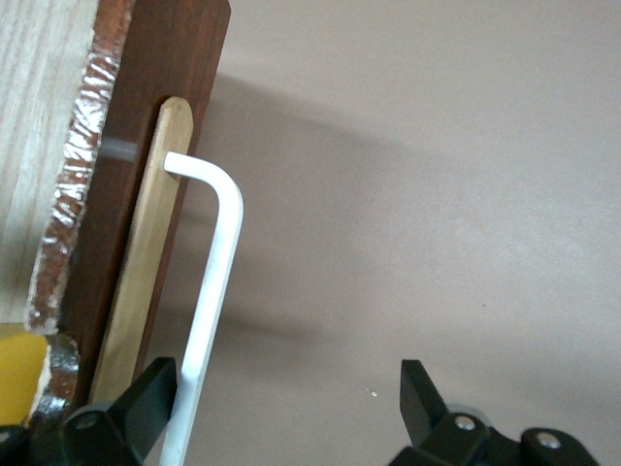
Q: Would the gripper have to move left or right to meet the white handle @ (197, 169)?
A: Left.
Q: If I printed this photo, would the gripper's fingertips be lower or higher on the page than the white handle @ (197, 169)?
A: Lower.
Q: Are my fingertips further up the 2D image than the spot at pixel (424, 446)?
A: Yes.
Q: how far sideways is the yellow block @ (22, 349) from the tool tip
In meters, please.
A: 0.102m left.
